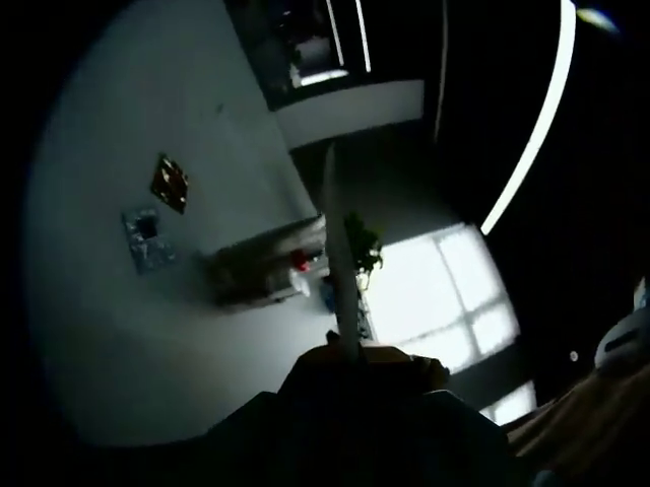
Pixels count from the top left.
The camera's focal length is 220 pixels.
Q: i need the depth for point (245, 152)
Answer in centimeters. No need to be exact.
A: Estimated at 49 centimeters.
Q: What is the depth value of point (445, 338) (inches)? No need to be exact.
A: 78 inches or so.
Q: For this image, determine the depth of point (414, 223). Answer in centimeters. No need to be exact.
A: Estimated at 258 centimeters.
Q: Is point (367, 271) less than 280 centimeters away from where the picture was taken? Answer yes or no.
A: Yes.
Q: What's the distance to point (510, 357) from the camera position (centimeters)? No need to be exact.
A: I'd say 167 centimeters.
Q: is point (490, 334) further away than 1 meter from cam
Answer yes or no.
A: Yes.
